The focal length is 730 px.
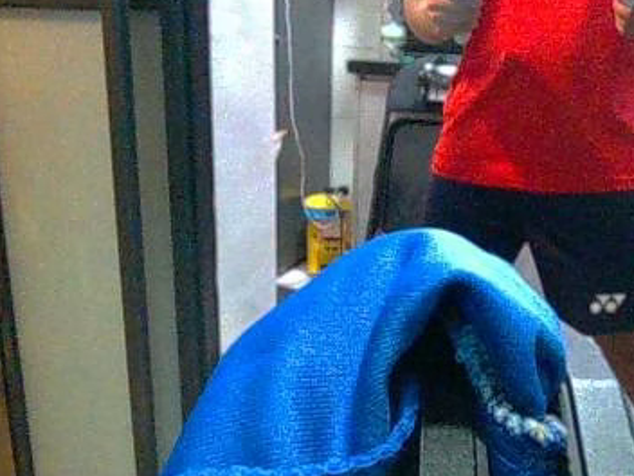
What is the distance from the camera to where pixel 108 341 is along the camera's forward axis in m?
1.070

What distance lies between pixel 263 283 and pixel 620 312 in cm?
60.6

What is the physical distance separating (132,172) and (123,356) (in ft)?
0.879

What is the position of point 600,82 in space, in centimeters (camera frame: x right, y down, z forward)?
(41.5, -22.9, 102.0)

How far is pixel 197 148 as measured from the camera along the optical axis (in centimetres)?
106.9

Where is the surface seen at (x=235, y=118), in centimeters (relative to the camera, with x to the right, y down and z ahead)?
(-12.2, -18.2, 113.7)

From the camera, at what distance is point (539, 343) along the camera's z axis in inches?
3.15

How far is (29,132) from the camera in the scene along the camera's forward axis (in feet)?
3.455

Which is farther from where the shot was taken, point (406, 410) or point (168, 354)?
point (168, 354)

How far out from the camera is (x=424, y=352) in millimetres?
81

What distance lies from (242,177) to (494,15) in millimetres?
467

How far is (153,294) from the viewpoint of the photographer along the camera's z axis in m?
1.073

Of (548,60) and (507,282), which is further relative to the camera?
(548,60)

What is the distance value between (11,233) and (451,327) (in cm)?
112.9

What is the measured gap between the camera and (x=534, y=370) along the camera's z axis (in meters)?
0.076

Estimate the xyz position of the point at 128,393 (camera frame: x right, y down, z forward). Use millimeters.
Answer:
(-266, 224, 1078)

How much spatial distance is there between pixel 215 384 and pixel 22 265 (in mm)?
1114

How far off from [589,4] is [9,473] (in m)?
1.285

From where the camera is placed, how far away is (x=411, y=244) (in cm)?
8.2

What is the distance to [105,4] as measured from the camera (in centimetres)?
93.1
